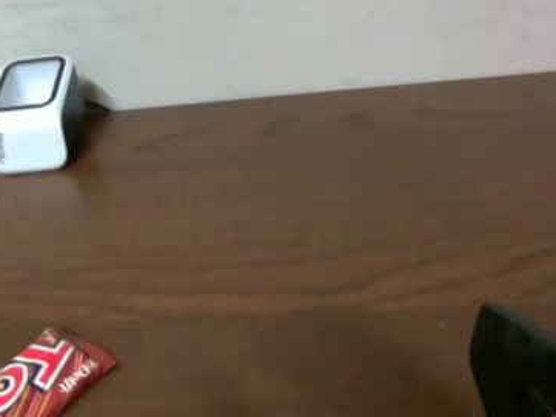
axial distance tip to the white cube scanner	38.7 centimetres
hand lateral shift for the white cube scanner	Left: 17.0 centimetres
